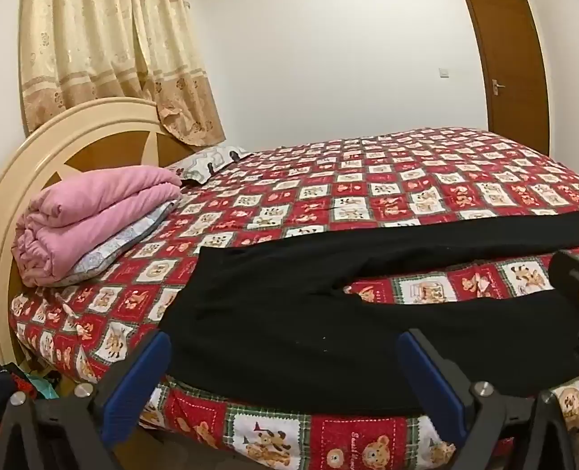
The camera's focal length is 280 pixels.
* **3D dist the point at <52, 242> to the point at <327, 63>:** 2.36 metres
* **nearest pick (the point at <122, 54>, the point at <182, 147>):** the point at <122, 54>
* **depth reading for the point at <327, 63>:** 2.05 metres
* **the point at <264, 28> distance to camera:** 1.95 metres
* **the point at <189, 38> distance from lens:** 1.54 metres
